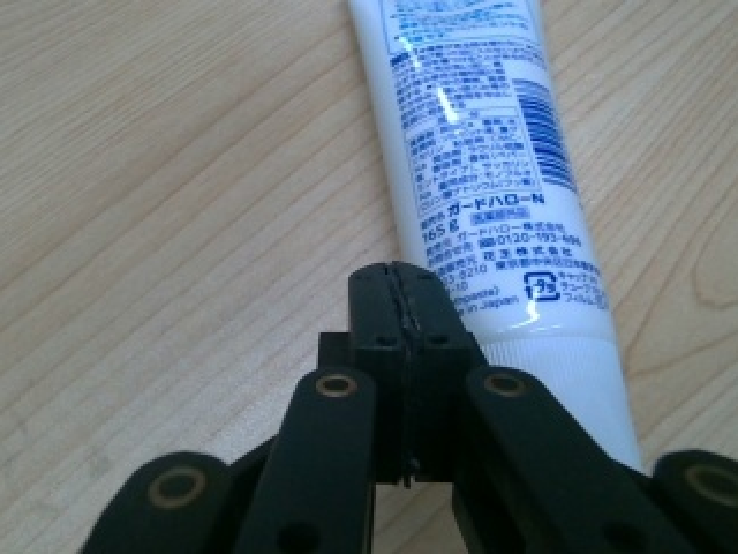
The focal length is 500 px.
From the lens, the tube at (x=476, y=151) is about 111 millimeters away.
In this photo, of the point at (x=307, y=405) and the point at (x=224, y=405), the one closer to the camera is the point at (x=307, y=405).
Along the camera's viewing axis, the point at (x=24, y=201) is 147 millimeters out.
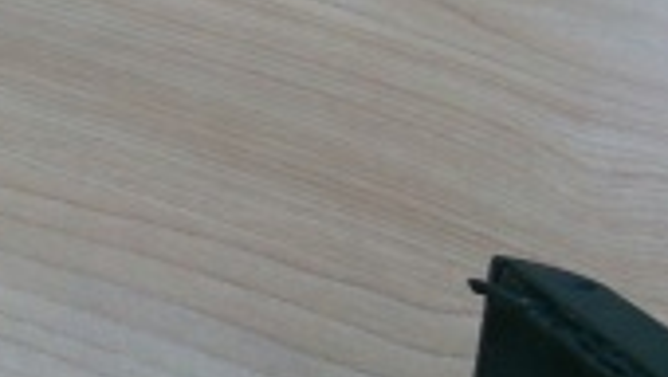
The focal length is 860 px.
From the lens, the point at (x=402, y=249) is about 187 millimeters away.
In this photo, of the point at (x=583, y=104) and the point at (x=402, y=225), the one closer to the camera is the point at (x=402, y=225).
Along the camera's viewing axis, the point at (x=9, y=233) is 174 millimeters out.
